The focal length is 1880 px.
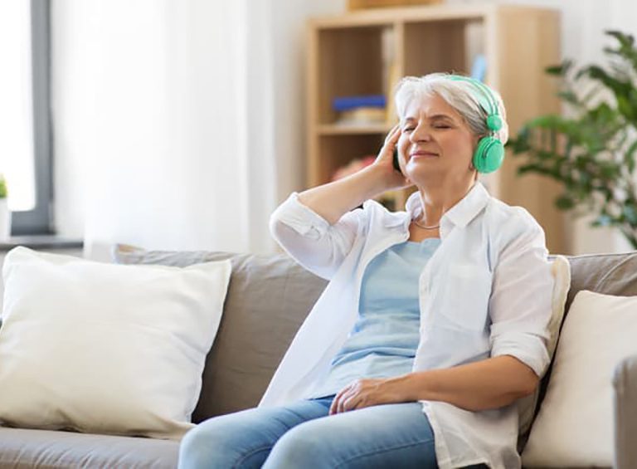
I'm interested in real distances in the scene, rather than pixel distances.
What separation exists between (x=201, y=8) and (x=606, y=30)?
4.67 feet

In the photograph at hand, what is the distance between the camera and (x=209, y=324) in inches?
162

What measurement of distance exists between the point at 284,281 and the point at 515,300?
936mm

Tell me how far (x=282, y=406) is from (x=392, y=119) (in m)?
3.57

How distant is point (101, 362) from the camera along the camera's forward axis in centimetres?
398

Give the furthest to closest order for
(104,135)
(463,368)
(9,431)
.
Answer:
1. (104,135)
2. (9,431)
3. (463,368)

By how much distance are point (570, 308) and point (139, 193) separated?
284 centimetres

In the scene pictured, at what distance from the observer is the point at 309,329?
369cm

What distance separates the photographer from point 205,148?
20.7ft

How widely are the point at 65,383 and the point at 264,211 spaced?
262 centimetres

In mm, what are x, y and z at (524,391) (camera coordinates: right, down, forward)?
(358, 272, 3265)

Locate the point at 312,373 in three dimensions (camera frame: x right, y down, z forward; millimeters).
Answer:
(-12, 269, 3655)

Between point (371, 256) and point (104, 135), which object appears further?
point (104, 135)

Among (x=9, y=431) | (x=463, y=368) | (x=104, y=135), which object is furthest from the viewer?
(x=104, y=135)

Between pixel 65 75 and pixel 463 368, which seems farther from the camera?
pixel 65 75

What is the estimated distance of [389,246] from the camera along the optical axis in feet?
11.8

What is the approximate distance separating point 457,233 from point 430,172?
0.46 feet

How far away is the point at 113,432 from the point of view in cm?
395

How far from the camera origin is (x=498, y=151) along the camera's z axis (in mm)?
3484

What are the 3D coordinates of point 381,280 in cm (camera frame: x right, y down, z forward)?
(12, 9, 355)

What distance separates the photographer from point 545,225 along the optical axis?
6.82 metres

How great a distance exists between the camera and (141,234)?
20.2 feet

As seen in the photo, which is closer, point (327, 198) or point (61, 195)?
point (327, 198)
